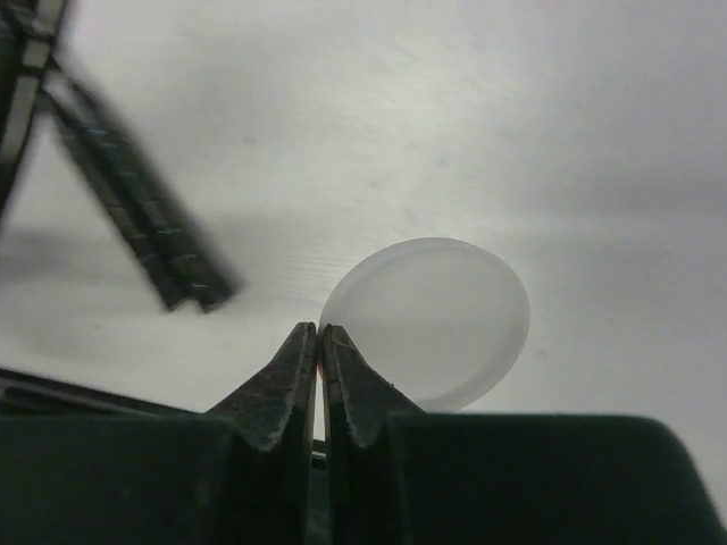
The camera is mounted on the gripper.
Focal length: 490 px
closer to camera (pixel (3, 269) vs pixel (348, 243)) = pixel (348, 243)
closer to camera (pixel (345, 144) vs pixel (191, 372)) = pixel (345, 144)
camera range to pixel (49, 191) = 398 millimetres
